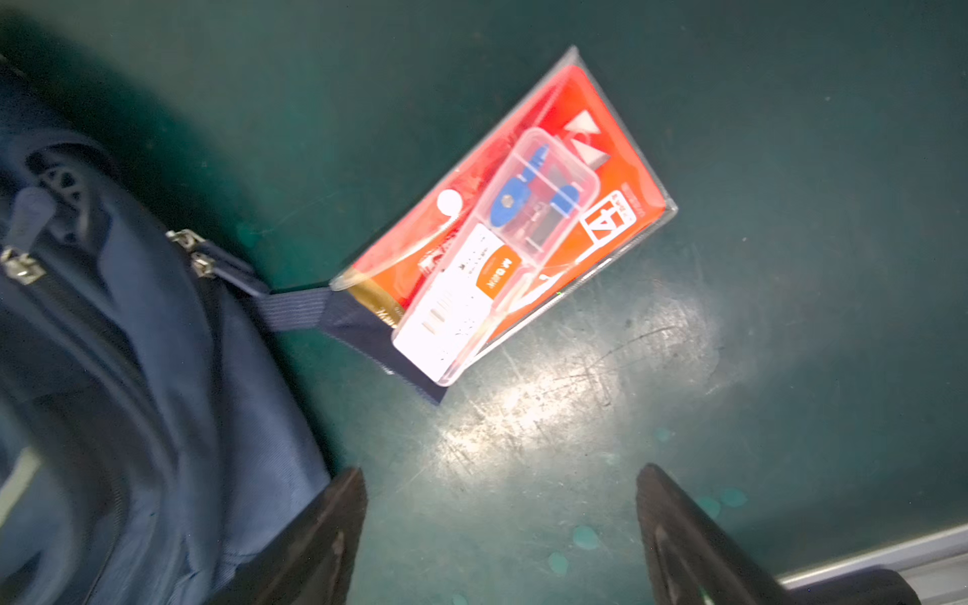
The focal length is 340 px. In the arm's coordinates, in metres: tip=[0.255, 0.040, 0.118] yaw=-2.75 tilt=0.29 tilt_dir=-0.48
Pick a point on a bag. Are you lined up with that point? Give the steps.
Bag: at (163, 461)
Going straight down, the gripper lands at: (527, 340)
Offset right in the image ~ -0.182 m
Offset up in the image ~ -0.049 m
Image right, in the arm's axes = (cos(yaw), sin(yaw)) = (cos(-2.75), sin(-2.75)) = (-0.924, -0.382)
Image up, in the arm's axes = (-sin(yaw), cos(yaw)) = (0.382, -0.924)
Move = offset right * image right + offset up * image up = -0.182 * (-0.924, -0.382) + (-0.049) * (0.382, -0.924) = (0.149, 0.115) m
New position = tip + move = (0.255, 0.040) + (0.149, 0.115) = (0.404, 0.155) m
Length of the move = sqrt(0.149**2 + 0.115**2) = 0.188 m
Lined up (within 0.02 m)? 0.188 >= 0.02, so no
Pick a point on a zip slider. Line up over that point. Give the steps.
Zip slider: at (213, 263)
Going straight down, the gripper lands at: (527, 340)
Offset right in the image ~ -0.180 m
Offset up in the image ~ 0.040 m
Image right, in the arm's axes = (cos(yaw), sin(yaw)) = (cos(-2.75), sin(-2.75)) = (-0.924, -0.382)
Image up, in the arm's axes = (-sin(yaw), cos(yaw)) = (0.382, -0.924)
Move = offset right * image right + offset up * image up = -0.180 * (-0.924, -0.382) + 0.040 * (0.382, -0.924) = (0.182, 0.032) m
New position = tip + move = (0.255, 0.040) + (0.182, 0.032) = (0.437, 0.072) m
Length of the move = sqrt(0.182**2 + 0.032**2) = 0.185 m
Lined up before moving (within 0.02 m)? 0.185 >= 0.02, so no
